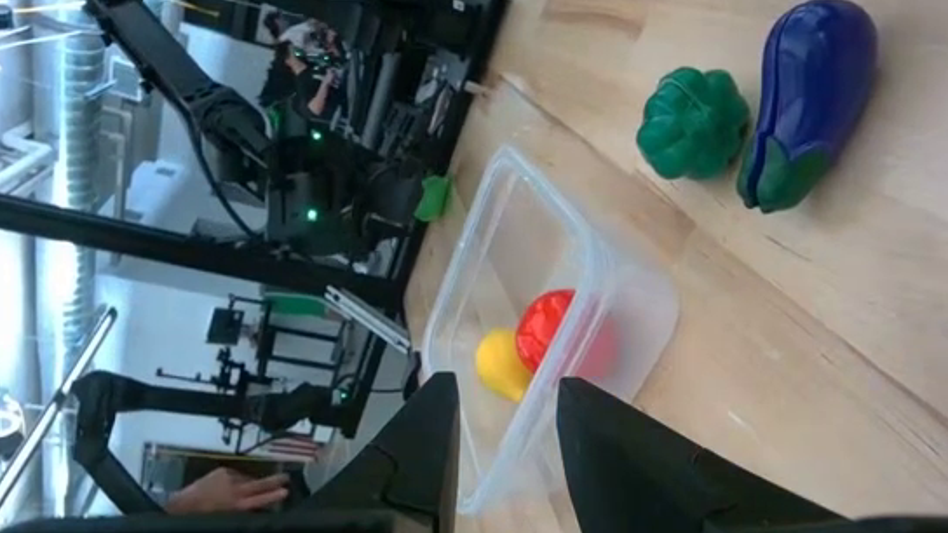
After a quarter turn to the left, which edge would the purple toy eggplant be closer to, the top or bottom? -> top
Moving a pointer rightward across the image, is the yellow toy lemon reached after the purple toy eggplant? -> no
Someone ordered these by distance from the lens, farthest first: the purple toy eggplant, then the yellow toy lemon. Is that correct or wrong? -> wrong
